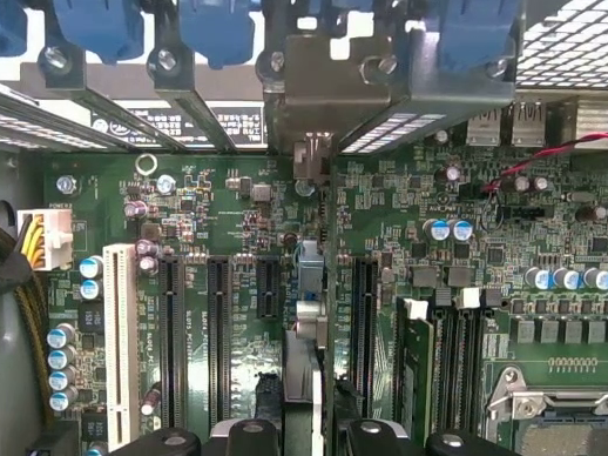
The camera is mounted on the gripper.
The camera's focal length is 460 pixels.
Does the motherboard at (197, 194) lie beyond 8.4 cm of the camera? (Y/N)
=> Y
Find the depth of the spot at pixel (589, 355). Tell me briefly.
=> Looks like 21 cm.
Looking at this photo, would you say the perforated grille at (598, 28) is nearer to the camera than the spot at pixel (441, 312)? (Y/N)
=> Y
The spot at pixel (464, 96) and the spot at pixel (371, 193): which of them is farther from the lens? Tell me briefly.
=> The more distant is the spot at pixel (371, 193).
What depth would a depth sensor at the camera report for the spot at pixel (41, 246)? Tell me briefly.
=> Estimated at 17 cm.
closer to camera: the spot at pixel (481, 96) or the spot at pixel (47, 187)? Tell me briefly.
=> That would be the spot at pixel (481, 96).
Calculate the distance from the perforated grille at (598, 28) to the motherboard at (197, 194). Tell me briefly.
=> Looks like 14 cm.
